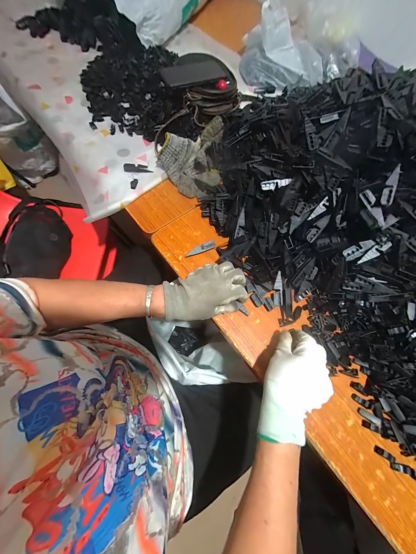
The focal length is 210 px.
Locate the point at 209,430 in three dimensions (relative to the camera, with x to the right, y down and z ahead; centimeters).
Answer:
(0.4, 33.8, 45.9)

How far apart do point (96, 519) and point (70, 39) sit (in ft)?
3.703

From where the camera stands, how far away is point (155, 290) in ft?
1.155

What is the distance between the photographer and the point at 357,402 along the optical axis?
0.356 meters

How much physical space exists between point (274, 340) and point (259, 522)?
0.749 feet

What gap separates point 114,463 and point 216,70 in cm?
78.5

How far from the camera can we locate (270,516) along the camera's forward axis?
224 mm

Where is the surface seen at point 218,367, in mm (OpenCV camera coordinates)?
(27, 242, 558)

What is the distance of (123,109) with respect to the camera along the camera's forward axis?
57.2 centimetres

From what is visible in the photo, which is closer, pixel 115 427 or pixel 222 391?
pixel 115 427

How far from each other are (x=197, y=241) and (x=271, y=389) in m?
0.304

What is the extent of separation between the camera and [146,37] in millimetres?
645

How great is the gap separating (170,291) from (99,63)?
76.5 centimetres

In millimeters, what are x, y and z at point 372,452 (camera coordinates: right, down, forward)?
(263, 279, 333)

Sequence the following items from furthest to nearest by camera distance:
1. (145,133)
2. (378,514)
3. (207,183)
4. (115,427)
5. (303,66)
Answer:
1. (303,66)
2. (145,133)
3. (207,183)
4. (378,514)
5. (115,427)

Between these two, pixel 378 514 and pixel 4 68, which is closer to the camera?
pixel 378 514

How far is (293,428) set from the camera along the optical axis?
0.868 feet

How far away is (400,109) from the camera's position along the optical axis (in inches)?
12.93

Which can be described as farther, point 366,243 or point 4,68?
point 4,68

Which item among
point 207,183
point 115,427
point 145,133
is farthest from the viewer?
point 145,133

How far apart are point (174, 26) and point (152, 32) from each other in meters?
0.102

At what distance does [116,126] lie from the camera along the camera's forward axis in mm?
549

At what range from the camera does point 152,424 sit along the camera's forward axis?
0.980 ft
